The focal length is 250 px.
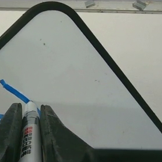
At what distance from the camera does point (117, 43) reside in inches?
18.36

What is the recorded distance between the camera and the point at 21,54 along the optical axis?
17.1 centimetres

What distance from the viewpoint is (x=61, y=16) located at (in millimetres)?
174

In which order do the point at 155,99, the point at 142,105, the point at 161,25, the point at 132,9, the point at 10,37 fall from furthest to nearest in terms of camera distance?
the point at 132,9 → the point at 161,25 → the point at 155,99 → the point at 142,105 → the point at 10,37

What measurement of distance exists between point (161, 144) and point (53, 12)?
151 millimetres

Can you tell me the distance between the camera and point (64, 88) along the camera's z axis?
0.19 m

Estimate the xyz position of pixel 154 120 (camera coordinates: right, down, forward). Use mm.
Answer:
(61, 34, 228)

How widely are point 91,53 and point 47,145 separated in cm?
11.3

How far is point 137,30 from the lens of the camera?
47.1 centimetres

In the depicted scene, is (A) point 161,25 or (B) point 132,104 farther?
(A) point 161,25

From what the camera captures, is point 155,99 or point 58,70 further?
point 155,99

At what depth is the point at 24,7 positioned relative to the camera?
57.3 centimetres

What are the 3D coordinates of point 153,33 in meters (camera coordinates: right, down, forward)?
(0.122, -0.083, 0.462)

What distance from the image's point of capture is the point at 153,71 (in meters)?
0.43

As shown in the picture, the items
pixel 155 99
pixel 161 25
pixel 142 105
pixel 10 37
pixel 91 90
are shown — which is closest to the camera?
pixel 10 37

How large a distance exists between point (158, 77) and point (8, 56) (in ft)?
1.00

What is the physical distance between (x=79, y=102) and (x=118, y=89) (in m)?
0.03

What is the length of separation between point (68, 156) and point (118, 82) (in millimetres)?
135

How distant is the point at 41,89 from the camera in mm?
182

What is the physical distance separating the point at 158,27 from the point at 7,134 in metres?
0.42

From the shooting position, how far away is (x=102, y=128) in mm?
208

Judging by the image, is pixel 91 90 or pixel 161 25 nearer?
pixel 91 90

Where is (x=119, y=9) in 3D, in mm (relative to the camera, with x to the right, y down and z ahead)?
(73, -141, 514)
